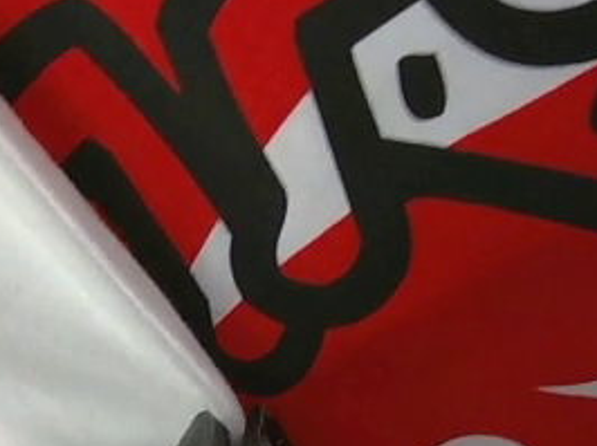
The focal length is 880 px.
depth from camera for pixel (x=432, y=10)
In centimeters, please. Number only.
12.0

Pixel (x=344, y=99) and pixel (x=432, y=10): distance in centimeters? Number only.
1.7

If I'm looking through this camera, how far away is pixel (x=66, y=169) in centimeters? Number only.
13.6

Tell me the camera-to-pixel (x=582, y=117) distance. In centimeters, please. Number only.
12.2

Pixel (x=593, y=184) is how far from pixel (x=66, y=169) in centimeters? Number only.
7.8

